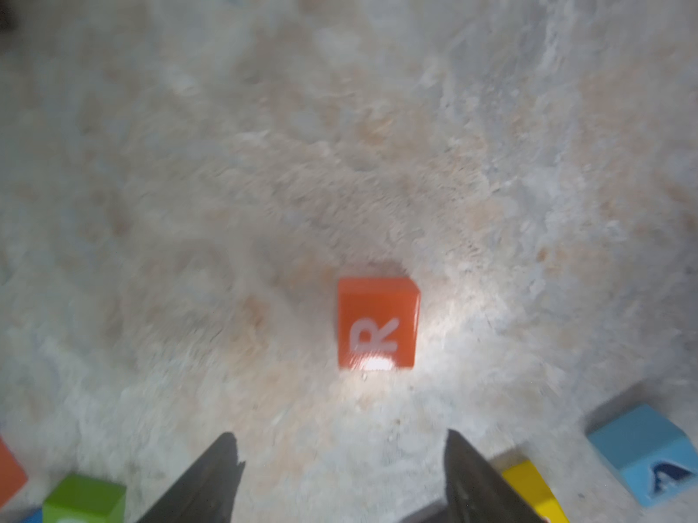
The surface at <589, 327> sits 12 centimeters from the camera.
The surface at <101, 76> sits 9 centimeters from the camera.
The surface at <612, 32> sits 9 centimeters from the camera.
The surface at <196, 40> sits 9 centimeters from the camera.
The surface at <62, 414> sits 12 centimeters from the camera.
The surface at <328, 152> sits 10 centimeters from the camera.
